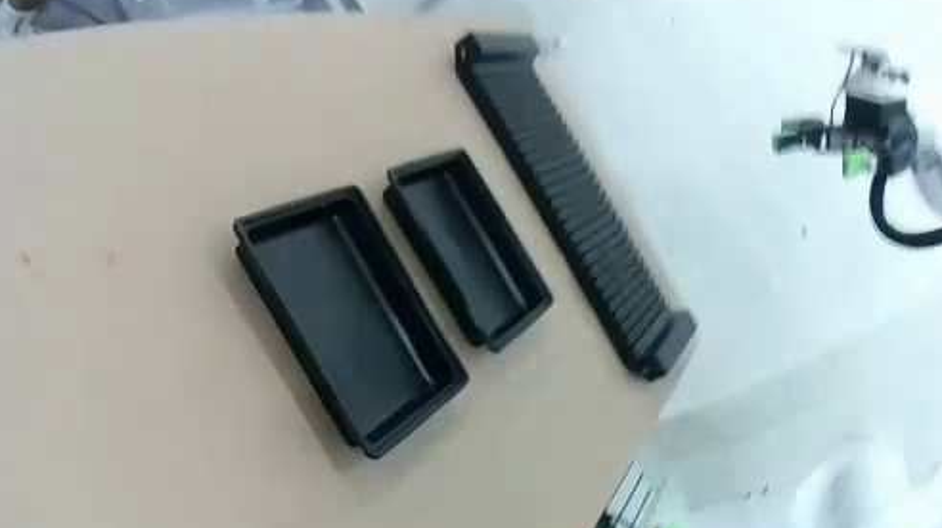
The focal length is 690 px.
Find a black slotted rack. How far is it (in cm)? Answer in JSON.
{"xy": [651, 333], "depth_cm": 86.5}
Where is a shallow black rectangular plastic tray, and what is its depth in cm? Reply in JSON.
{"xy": [318, 261], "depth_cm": 52.3}
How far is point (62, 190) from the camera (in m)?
0.378
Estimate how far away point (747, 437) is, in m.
2.026
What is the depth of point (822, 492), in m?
0.864
